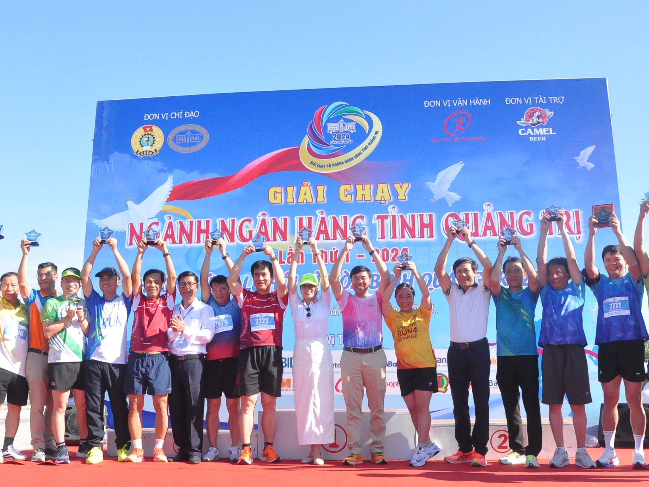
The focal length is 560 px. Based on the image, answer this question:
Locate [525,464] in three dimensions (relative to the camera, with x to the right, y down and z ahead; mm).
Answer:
(1314, 1445, 3659)

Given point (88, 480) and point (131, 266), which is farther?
point (131, 266)

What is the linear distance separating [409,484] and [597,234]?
3077mm

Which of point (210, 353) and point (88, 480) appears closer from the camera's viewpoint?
point (88, 480)

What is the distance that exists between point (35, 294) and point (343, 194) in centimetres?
274

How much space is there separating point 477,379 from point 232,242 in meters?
2.69

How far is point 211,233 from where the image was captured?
4330 millimetres

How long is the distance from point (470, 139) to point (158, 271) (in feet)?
10.1

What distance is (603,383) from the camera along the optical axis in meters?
3.71

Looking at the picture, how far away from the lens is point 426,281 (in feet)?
17.1

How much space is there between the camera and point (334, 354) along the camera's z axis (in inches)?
204

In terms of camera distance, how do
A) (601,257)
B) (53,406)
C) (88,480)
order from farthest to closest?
(601,257) > (53,406) > (88,480)

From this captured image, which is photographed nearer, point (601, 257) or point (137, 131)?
point (601, 257)

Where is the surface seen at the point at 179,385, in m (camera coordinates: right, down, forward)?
(-1.03, 1.02, 4.03)

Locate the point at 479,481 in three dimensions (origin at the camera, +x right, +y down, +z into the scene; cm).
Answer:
(88, 136, 320)

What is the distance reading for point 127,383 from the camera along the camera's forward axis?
3.96 meters

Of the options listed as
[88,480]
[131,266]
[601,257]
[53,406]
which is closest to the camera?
[88,480]

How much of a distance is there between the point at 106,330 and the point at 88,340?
0.15 meters

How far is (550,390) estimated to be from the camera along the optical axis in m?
3.71

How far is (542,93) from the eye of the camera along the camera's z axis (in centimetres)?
537

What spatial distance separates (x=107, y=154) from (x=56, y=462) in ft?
10.0

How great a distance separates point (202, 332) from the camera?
13.3 ft

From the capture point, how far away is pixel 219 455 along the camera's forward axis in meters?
4.18
